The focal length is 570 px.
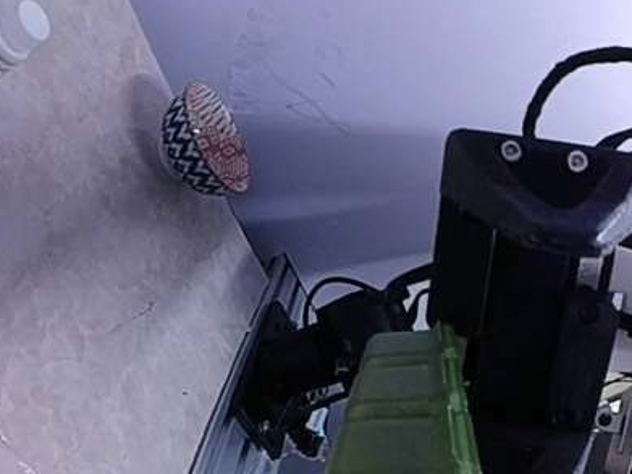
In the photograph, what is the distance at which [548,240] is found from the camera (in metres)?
0.14

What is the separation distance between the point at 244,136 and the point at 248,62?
92mm

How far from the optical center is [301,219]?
732mm

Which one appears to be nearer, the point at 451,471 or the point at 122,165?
the point at 451,471

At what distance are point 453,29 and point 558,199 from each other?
53.6cm

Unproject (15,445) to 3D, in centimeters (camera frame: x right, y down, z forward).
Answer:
(-15.3, 10.2, 24.8)

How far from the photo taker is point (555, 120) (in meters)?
0.64

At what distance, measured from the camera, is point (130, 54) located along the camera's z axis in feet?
1.76

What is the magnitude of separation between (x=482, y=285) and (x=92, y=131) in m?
0.35

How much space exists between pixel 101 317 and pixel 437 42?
0.48m

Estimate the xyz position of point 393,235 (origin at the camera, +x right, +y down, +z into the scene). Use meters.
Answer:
(0.099, -0.002, 0.729)

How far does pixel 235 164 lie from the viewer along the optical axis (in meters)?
0.56

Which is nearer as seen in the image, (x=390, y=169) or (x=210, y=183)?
(x=210, y=183)

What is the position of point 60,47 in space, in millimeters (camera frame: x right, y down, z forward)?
(-212, -152, 420)

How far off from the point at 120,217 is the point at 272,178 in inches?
12.25

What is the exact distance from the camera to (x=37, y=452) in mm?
260

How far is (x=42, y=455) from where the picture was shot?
0.856 ft

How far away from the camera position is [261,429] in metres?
0.47

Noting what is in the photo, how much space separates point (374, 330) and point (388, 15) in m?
0.37

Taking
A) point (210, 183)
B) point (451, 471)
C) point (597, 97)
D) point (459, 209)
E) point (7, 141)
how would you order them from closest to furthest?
point (451, 471)
point (459, 209)
point (7, 141)
point (210, 183)
point (597, 97)

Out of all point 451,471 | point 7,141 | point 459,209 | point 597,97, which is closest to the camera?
point 451,471

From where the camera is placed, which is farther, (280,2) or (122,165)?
(280,2)

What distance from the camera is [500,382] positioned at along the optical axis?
0.632ft
